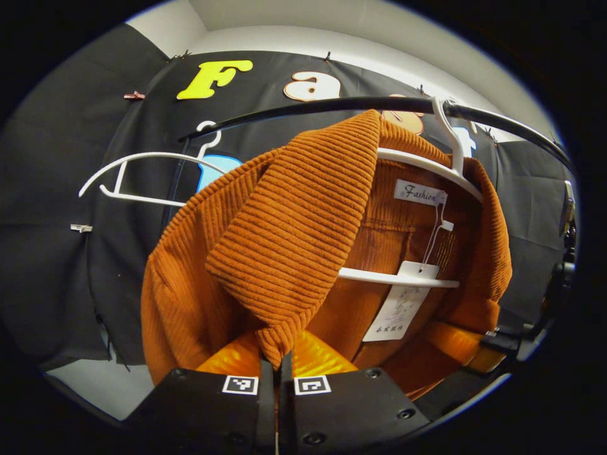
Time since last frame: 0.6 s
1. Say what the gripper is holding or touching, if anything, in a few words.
The orange corduroy garment, apparently
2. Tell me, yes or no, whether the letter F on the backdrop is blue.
No, the letter F is yellow.
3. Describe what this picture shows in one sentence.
A wide-angle view from a gripper shows a rust-orange corduroy garment on a white hanger hung from a black rail, with an empty white hanger beside it and colorful letters on a dark cloth backdrop.
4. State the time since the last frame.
The time since the last frame is 0.6 s.
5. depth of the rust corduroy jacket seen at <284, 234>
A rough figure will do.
3 inches
